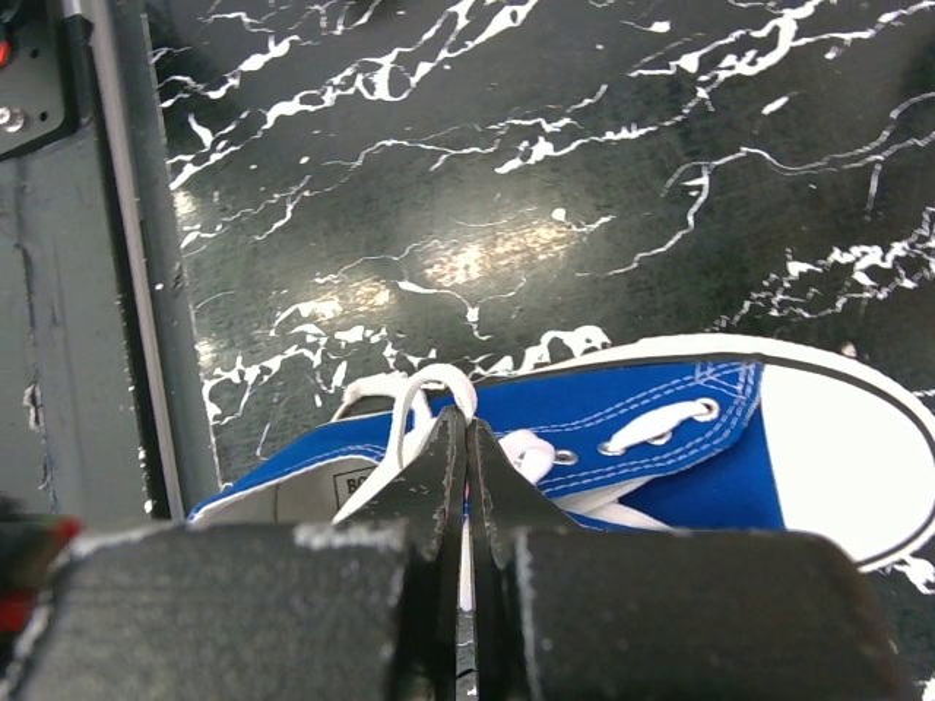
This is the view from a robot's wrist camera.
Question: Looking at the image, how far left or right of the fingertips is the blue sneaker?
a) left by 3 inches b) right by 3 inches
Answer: b

